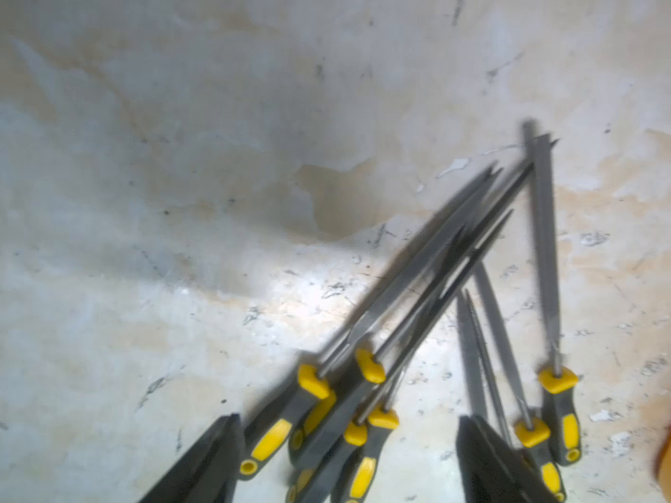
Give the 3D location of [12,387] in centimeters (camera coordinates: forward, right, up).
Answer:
(14.2, -13.5, -5.3)

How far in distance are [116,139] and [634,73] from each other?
20.3 centimetres

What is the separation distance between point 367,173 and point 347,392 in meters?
0.090

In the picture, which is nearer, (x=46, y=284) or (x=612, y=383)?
(x=46, y=284)

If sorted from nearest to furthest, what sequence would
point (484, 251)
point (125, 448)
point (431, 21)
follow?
point (431, 21)
point (484, 251)
point (125, 448)

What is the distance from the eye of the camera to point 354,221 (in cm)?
13.2

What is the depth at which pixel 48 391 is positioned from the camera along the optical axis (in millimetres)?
144

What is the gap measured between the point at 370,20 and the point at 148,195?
100 mm

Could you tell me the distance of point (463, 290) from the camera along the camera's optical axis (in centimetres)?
14.5

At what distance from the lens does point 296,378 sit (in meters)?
0.152

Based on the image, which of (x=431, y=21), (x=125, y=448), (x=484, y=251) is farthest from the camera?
(x=125, y=448)

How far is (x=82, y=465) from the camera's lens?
15.8cm

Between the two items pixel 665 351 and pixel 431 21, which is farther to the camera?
pixel 665 351

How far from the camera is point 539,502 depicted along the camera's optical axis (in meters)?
0.060

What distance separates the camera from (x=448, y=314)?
150mm

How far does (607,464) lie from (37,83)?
1.123 ft

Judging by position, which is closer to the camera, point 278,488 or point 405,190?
point 405,190

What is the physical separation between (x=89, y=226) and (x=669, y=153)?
24.7 centimetres

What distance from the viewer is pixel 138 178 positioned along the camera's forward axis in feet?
0.396

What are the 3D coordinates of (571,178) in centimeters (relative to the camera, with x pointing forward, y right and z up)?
(13.3, 10.6, 3.0)

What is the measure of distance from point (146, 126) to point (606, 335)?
0.770 ft

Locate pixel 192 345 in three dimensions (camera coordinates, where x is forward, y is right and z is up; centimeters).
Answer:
(14.3, -6.2, -3.9)

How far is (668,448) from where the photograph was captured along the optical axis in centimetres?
19.1
